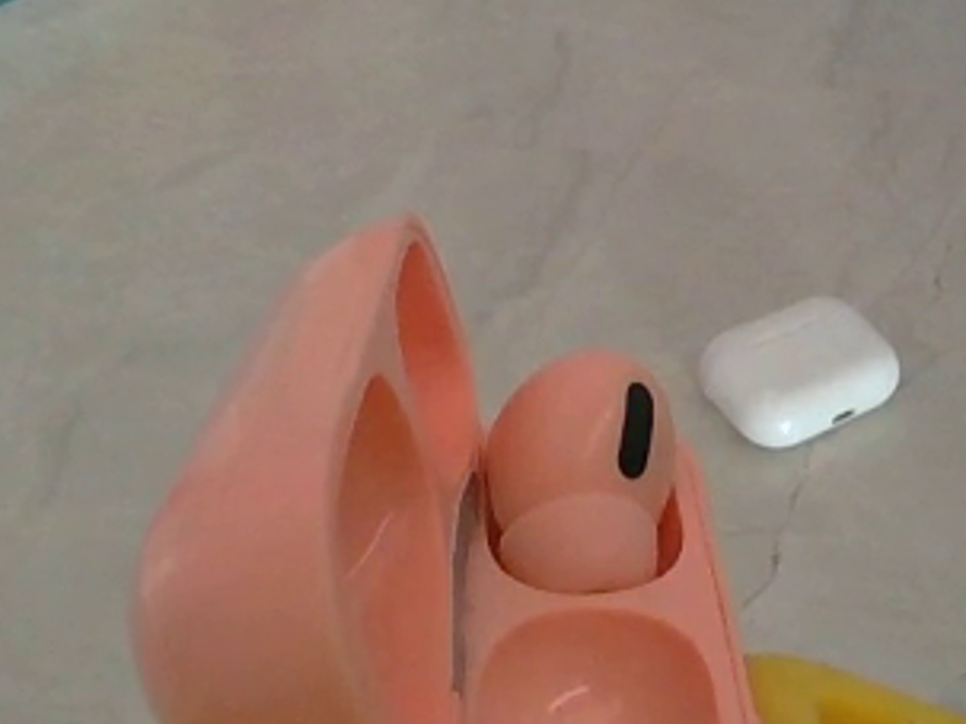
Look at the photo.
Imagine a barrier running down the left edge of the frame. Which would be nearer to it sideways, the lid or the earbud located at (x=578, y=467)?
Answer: the lid
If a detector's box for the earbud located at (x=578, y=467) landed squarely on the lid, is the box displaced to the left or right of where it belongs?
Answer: left
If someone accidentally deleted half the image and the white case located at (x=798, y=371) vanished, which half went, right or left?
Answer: right
